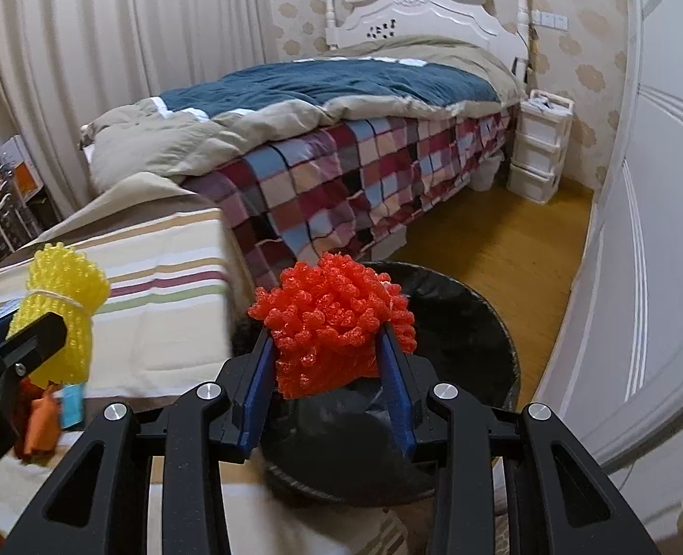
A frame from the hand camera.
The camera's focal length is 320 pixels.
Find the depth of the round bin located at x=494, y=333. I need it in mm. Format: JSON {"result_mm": 294}
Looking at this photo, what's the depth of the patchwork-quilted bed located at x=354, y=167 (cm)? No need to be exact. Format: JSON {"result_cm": 70}
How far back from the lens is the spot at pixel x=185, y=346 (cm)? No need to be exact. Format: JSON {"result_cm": 21}
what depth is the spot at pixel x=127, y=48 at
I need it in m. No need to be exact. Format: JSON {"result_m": 1.19}
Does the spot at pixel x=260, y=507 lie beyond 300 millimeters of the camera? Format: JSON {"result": false}
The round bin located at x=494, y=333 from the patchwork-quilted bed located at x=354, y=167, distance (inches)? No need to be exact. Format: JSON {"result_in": 21}
